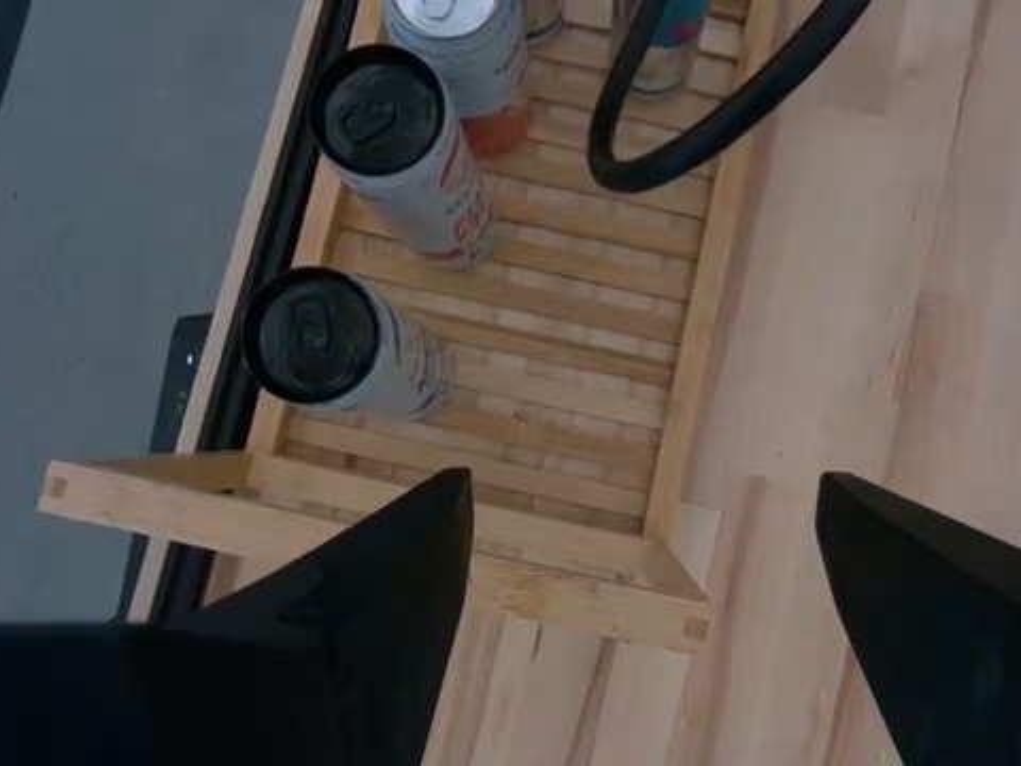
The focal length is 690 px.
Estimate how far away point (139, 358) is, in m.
1.20
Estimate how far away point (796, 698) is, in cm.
41.2
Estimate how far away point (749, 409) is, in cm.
42.5
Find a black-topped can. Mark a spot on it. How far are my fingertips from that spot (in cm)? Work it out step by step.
Where the fingertips would meet: at (664, 510), depth ≈ 11.0 cm
Black-topped can: at (379, 107), depth ≈ 27.4 cm
Ahead = object depth − fingertip depth = 27.4 − 11.0 = 16.4 cm
Right of the fingertips ≈ -9.8 cm
Down from the fingertips ≈ -13.2 cm
Distance = √(ahead² + right² + down²) = √(16.4² + (-9.8)² + (-13.2)²) = 23.2 cm
